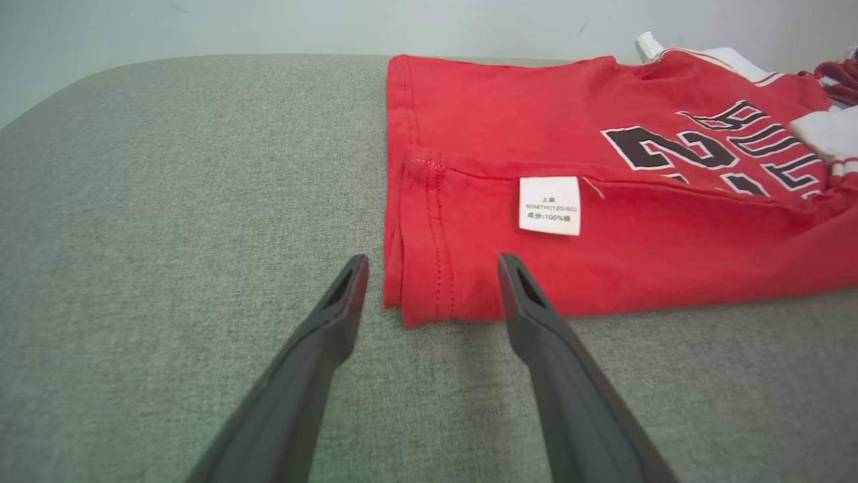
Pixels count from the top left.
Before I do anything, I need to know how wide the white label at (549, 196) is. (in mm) About 25 mm.
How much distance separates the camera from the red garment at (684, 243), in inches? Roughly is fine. About 6 in.
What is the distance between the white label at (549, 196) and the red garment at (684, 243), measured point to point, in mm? About 65 mm.
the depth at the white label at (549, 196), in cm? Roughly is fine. About 14 cm.
